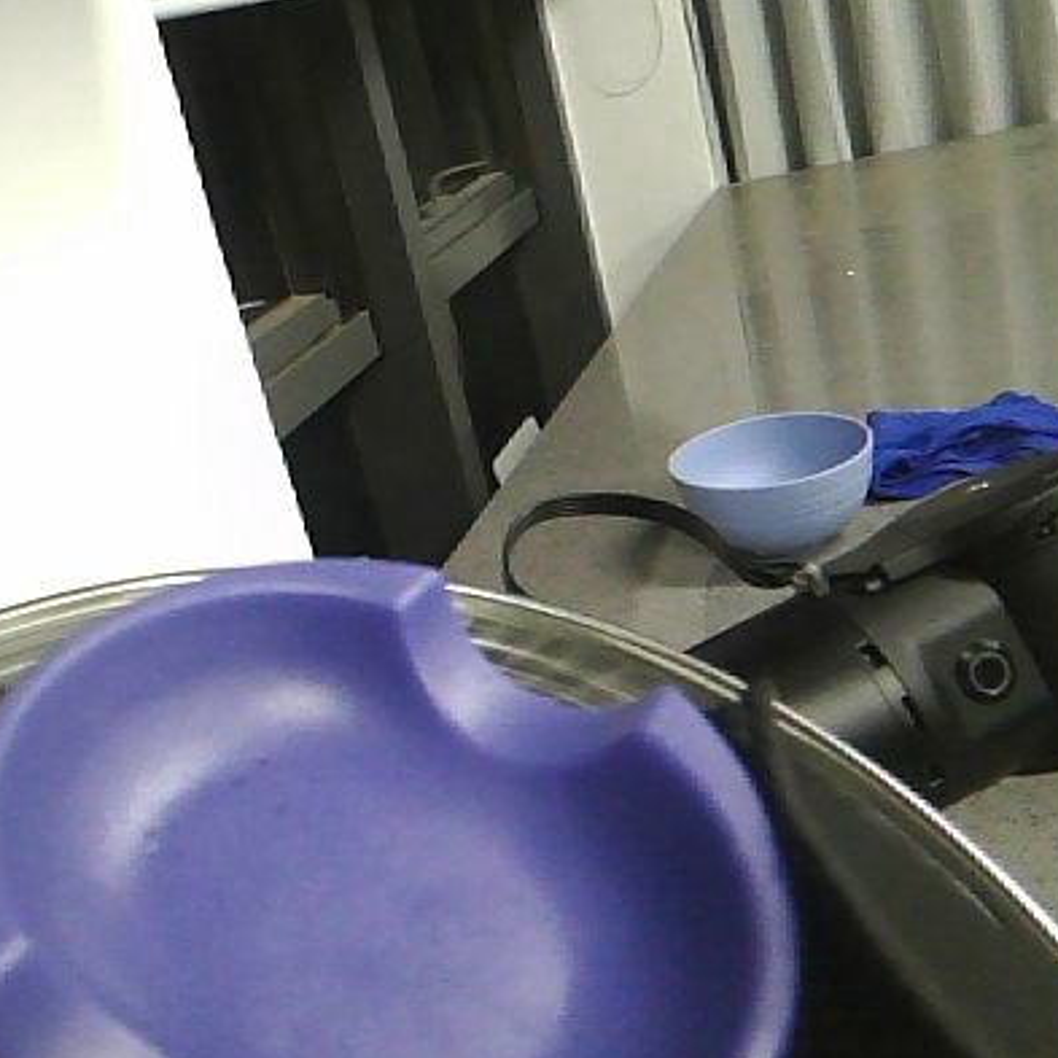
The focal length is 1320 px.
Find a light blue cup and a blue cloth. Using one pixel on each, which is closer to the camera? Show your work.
Light blue cup: pixel (784, 488), depth ≈ 91.5 cm
Blue cloth: pixel (922, 448), depth ≈ 103.5 cm
Comparison: 91.5 < 103.5
Closer: light blue cup
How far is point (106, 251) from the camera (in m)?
0.75
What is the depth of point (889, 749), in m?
0.29
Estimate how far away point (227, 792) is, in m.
0.09
